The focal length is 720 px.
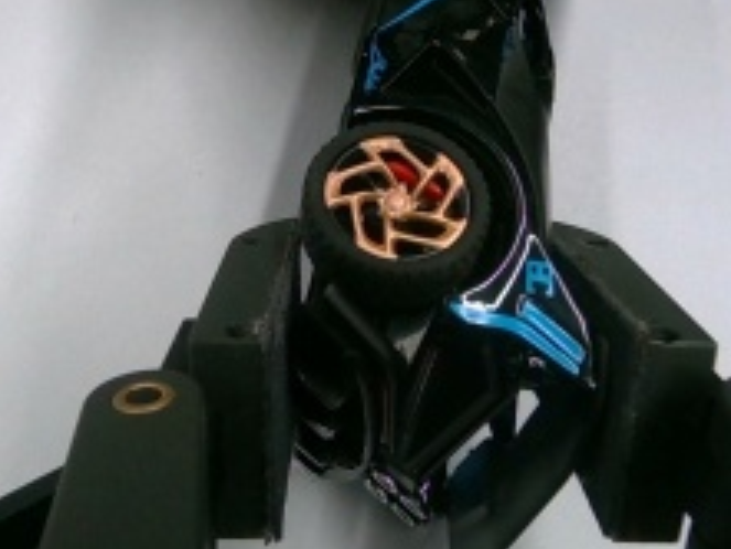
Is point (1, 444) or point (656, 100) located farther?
point (656, 100)

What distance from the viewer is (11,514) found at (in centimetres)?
6.7

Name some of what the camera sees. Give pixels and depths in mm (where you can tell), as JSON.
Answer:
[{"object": "gold-spoked wheel", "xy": [398, 196]}, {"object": "black toy car", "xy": [448, 84], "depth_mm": 101}]

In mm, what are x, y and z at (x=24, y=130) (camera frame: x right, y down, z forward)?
(-78, -33, 161)

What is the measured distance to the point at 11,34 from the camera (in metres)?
0.174

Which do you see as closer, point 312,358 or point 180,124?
point 312,358

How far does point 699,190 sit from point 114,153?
5.44 inches

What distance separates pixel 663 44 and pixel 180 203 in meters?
0.137

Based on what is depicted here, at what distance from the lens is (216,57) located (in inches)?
6.97

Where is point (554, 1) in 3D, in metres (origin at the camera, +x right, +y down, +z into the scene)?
(0.053, -0.077, 0.199)

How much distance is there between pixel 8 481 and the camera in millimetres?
127

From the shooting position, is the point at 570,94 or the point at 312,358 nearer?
the point at 312,358

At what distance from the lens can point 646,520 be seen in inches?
2.97

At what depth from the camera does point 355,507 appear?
5.18 inches

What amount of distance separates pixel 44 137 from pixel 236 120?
1.72 inches

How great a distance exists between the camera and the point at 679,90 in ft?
0.615

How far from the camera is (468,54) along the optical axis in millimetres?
103

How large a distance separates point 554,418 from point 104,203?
112mm
